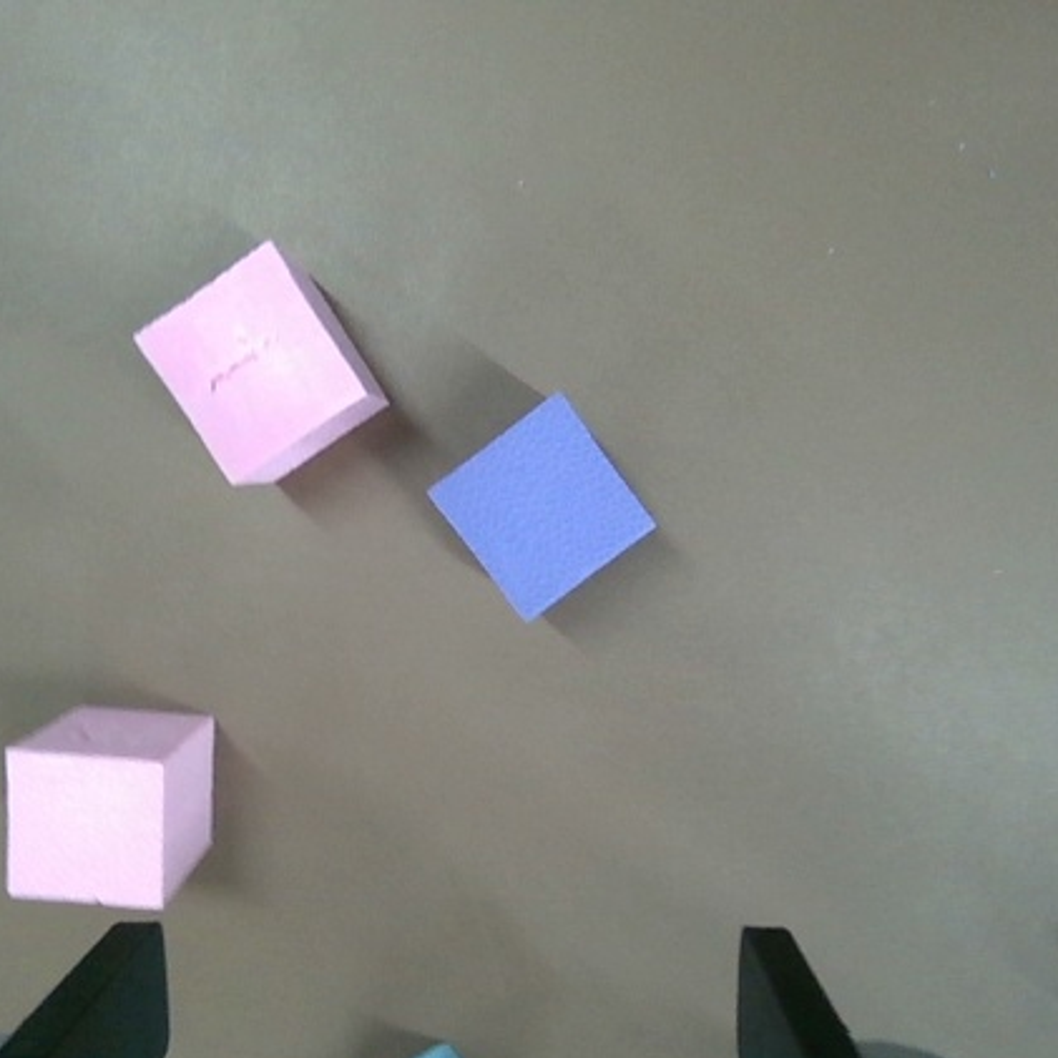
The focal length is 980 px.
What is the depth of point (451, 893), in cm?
44.3
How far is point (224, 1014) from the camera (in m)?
0.455
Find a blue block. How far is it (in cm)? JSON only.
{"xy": [546, 513], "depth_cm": 35.4}
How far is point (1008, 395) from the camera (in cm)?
40.4
